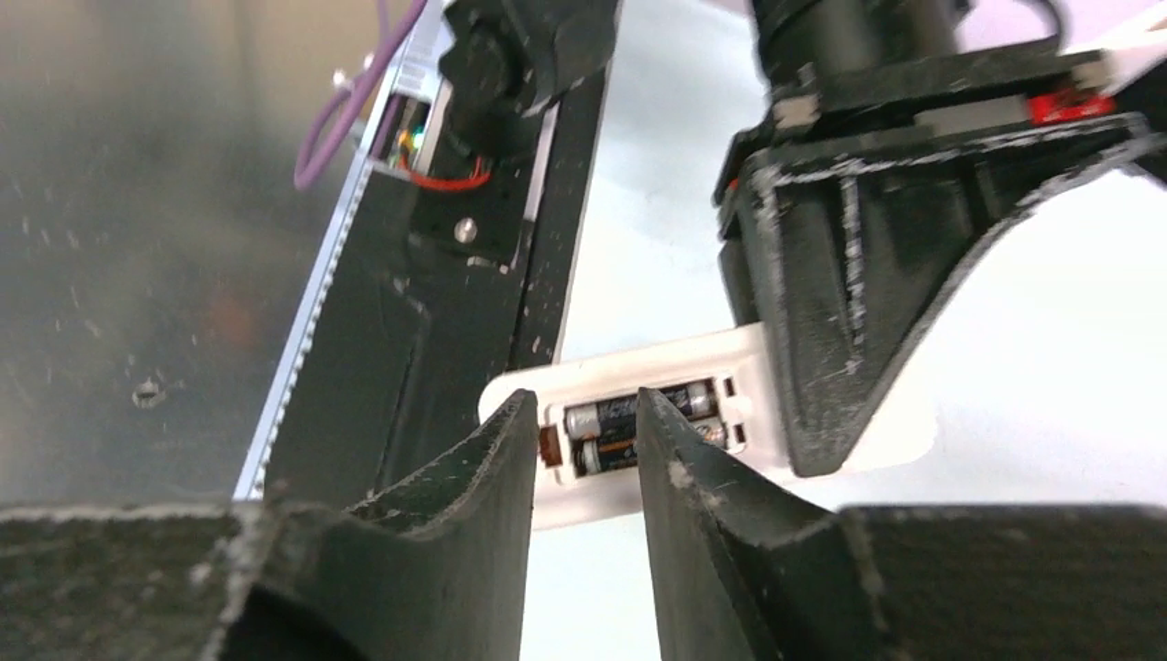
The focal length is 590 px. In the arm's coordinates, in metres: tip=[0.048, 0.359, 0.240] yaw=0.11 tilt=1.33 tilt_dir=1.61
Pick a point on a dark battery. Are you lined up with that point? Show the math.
Dark battery: pixel (602, 420)
Spot straight below the gripper: (564, 426)
Offset right in the picture ~ 0.010 m
Offset up in the picture ~ 0.002 m
Picture right, in the arm's axes = (cos(yaw), sin(yaw)) = (cos(0.11), sin(0.11)) = (0.994, 0.110)
Picture up, in the arm's axes = (-sin(yaw), cos(yaw)) = (-0.110, 0.994)
Move = offset right * picture right + offset up * picture up = 0.010 * (0.994, 0.110) + 0.002 * (-0.110, 0.994) = (0.010, 0.003) m
Target = tip + move = (0.048, 0.359) + (0.010, 0.003) = (0.058, 0.362) m
Distance to move = sqrt(0.010**2 + 0.003**2) = 0.010 m
Lined up (within 0.02 m)? 0.010 < 0.02, so yes
